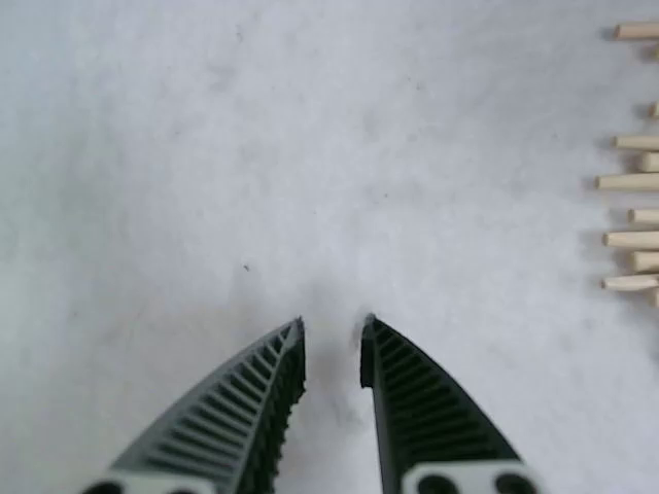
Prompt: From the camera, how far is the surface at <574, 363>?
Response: about 0.127 meters

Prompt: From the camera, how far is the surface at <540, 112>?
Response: about 0.137 meters

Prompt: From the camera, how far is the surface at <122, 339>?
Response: about 0.149 meters

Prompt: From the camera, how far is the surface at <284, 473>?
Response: about 0.135 meters

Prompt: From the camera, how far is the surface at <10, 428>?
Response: about 0.151 meters

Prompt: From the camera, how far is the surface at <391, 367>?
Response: about 0.106 meters

